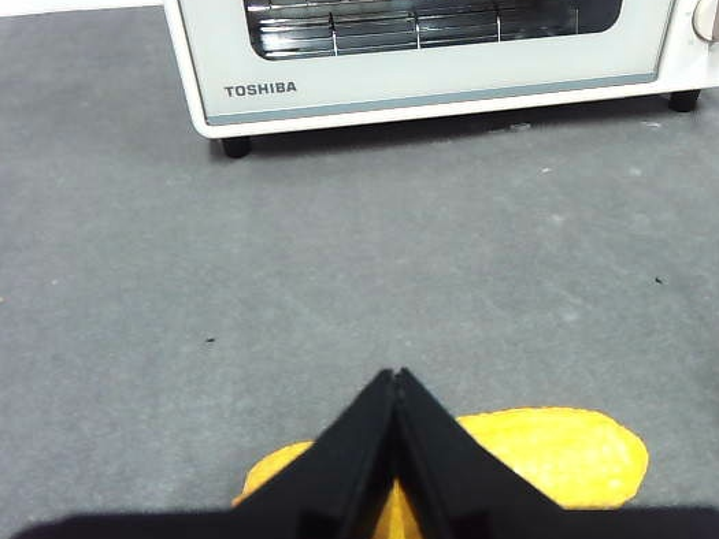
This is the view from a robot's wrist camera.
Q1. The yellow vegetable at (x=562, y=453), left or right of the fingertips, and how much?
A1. 51 mm right

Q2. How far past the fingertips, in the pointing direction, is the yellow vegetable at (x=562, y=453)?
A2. around 57 mm

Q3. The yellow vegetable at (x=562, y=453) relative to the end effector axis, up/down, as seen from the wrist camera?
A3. 53 mm down

